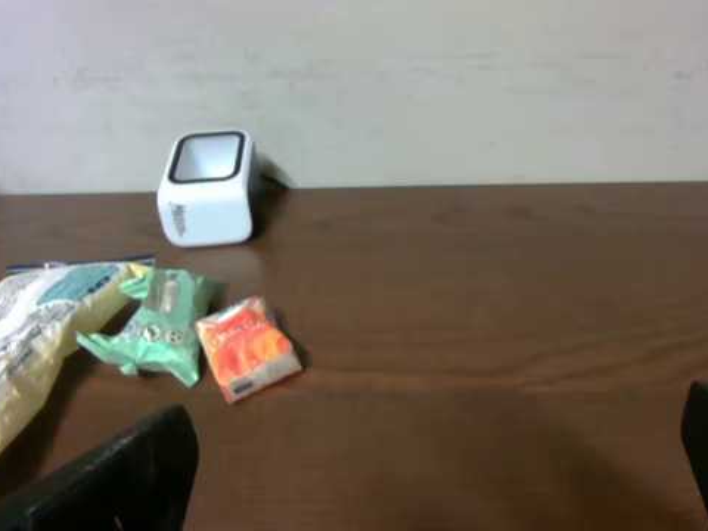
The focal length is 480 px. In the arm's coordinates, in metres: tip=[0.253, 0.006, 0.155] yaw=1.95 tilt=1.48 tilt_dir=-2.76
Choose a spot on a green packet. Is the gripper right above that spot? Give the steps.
Green packet: at (157, 345)
Spot straight below the gripper: below the picture
Error right in the picture: about -0.188 m
Error up in the picture: about 0.188 m
Picture right, in the arm's axes = (cos(yaw), sin(yaw)) = (cos(1.95), sin(1.95)) = (-0.370, 0.929)
Picture up, in the arm's axes = (-sin(yaw), cos(yaw)) = (-0.929, -0.370)
Move = error right * picture right + error up * picture up = -0.188 * (-0.370, 0.929) + 0.188 * (-0.929, -0.370) = (-0.105, -0.244) m
New position = tip + move = (0.253, 0.006) + (-0.105, -0.244) = (0.148, -0.238) m
Distance to move = sqrt((-0.105)^2 + (-0.244)^2) = 0.266 m
Lined up (within 0.02 m)? 0.266 >= 0.02, so no
